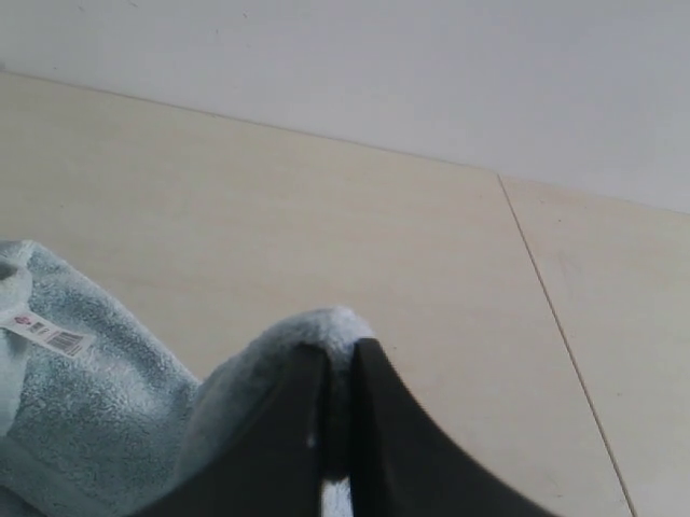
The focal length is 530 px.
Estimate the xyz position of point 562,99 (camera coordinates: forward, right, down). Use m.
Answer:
(0.627, 0.257, -0.159)

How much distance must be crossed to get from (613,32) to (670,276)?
0.300 m

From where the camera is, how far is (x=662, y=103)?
0.637m

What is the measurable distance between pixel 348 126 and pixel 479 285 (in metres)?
0.246

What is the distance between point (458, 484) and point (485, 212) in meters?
0.598

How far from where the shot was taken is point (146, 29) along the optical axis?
538mm

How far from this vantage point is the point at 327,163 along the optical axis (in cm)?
62.5

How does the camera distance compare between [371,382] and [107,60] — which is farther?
[107,60]

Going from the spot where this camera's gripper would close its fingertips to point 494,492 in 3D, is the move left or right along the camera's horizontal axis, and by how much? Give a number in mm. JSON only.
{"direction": "right", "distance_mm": 19}

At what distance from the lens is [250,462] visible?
0.070 meters

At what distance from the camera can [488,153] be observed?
26.85 inches

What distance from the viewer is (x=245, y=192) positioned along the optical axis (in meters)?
0.552

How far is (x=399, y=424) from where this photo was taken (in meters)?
0.082

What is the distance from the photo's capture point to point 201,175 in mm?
551

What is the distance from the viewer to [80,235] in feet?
1.494

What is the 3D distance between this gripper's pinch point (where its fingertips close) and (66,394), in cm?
25.1

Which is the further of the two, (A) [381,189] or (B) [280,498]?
(A) [381,189]

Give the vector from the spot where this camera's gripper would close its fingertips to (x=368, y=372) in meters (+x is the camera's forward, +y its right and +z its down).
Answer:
(-0.022, 0.005, -0.007)

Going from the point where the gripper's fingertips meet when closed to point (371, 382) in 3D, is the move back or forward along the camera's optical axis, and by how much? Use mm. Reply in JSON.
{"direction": "back", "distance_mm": 26}

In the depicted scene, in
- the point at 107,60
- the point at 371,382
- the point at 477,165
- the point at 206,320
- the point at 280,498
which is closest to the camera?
the point at 280,498

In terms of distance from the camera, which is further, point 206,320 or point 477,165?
point 477,165

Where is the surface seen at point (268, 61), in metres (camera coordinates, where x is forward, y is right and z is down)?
(0.574, -0.079, -0.186)

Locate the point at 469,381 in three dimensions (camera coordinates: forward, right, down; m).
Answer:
(0.462, 0.110, 0.127)

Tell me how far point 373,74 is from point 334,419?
1.758ft

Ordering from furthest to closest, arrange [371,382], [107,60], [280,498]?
[107,60], [371,382], [280,498]

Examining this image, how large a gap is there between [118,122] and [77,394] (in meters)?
0.348

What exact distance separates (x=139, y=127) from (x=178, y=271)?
7.98 inches
